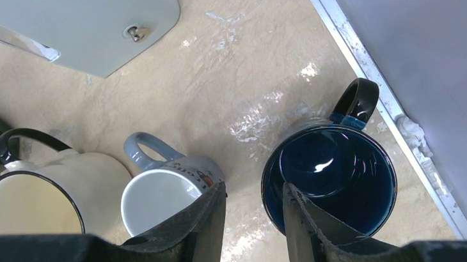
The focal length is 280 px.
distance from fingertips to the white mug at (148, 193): 0.108 m
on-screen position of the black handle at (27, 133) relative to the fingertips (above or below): Above
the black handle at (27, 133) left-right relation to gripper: Left
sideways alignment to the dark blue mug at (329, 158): Right 0.072 m
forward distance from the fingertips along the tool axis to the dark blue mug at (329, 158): 0.096 m
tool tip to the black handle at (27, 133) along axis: 0.097 m
